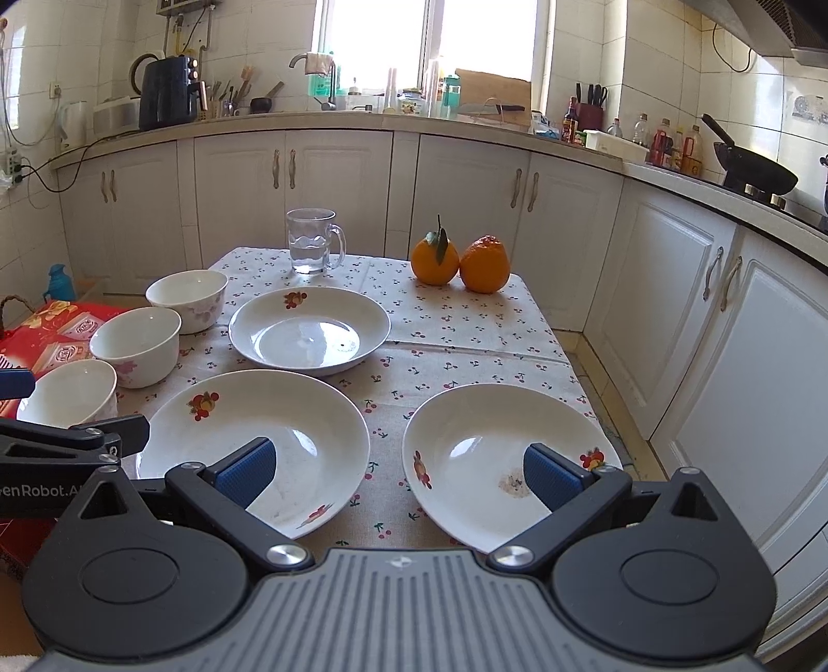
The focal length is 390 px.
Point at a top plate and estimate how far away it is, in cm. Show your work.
Pixel: (303, 330)
Opposite edges: (229, 331), (389, 331)
Size in pixels = 389 - 229 = 160 px
Real size ~ 17.7 cm
Distance from the camera = focal length * real size / size in pixels = 390 * 17.7 / 160 = 43.1 cm
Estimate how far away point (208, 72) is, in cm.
129.5
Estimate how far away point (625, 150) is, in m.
1.080
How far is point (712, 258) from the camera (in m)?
0.694
